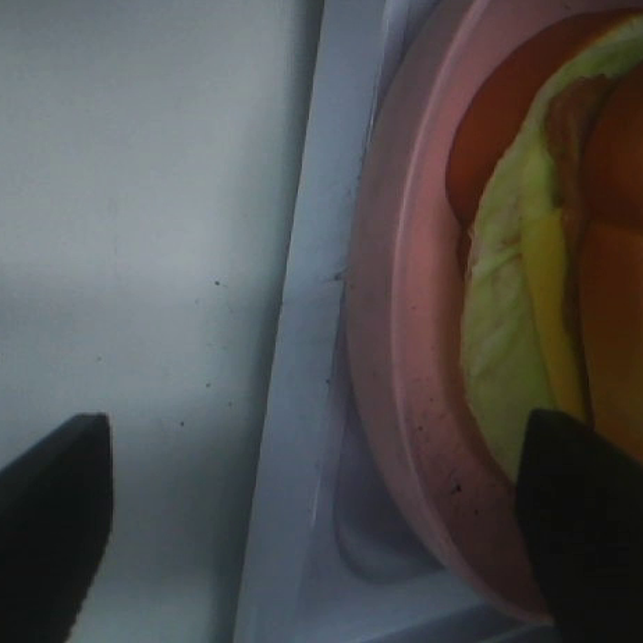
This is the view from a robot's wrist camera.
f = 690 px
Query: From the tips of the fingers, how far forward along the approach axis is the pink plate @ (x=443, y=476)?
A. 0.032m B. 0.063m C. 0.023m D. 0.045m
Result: B
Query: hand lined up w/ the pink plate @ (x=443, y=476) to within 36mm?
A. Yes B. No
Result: B
